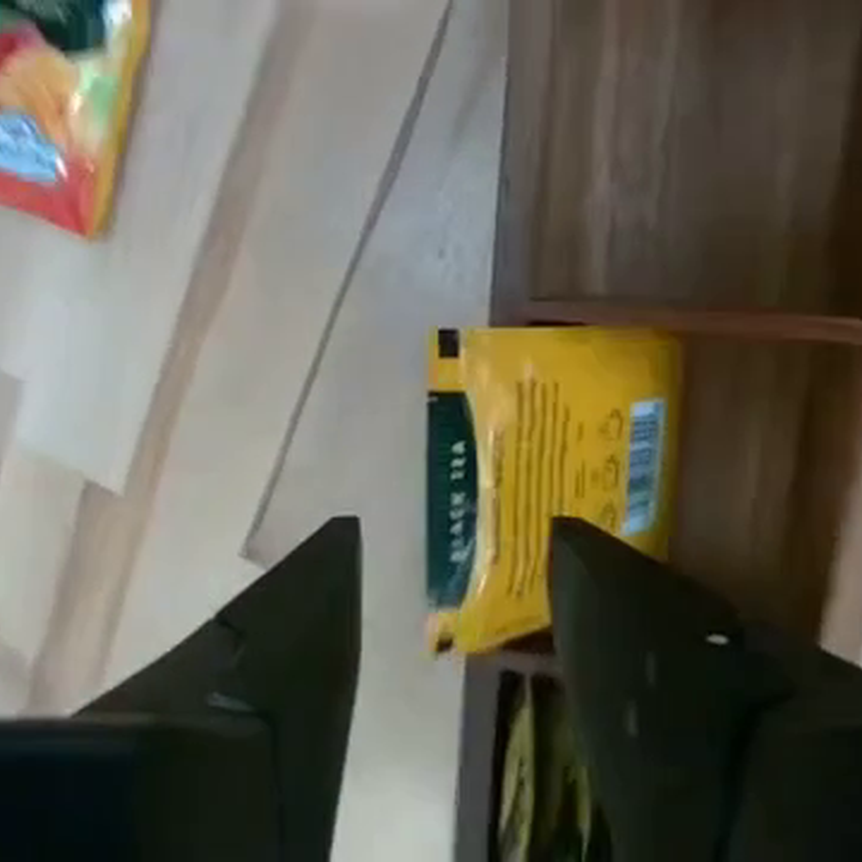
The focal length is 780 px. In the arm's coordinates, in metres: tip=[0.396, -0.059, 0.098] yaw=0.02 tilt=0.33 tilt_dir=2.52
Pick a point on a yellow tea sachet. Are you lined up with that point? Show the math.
Yellow tea sachet: pixel (556, 480)
Spot straight below the gripper: (512, 489)
Gap right in the image ≈ 0.008 m
Gap up in the image ≈ 0.000 m
Image right, in the arm's axes = (cos(yaw), sin(yaw)) = (cos(0.02), sin(0.02)) = (1.000, 0.020)
Image up, in the arm's axes = (-sin(yaw), cos(yaw)) = (-0.020, 1.000)
Move = gap right × image right + gap up × image up = 0.008 × (1.000, 0.020) + 0.000 × (-0.020, 1.000) = (0.008, 0.000) m
New position = tip + move = (0.396, -0.059) + (0.008, 0.000) = (0.404, -0.059) m
Distance to move = √(0.008² + 0.000²) = 0.008 m
Lined up (within 0.02 m)? 0.008 < 0.02, so yes
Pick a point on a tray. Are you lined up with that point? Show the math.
Tray: pixel (714, 166)
Spot straight below the gripper: (512, 489)
Gap right in the image ≈ 0.039 m
Gap up in the image ≈ 0.068 m
Image right, in the arm's axes = (cos(yaw), sin(yaw)) = (cos(0.02), sin(0.02)) = (1.000, 0.020)
Image up, in the arm's axes = (-sin(yaw), cos(yaw)) = (-0.020, 1.000)
Move = gap right × image right + gap up × image up = 0.039 × (1.000, 0.020) + 0.068 × (-0.020, 1.000) = (0.038, 0.069) m
New position = tip + move = (0.396, -0.059) + (0.038, 0.069) = (0.434, 0.010) m
Distance to move = √(0.038² + 0.069²) = 0.079 m
Lined up (within 0.02 m)? 0.079 ≥ 0.02, so no
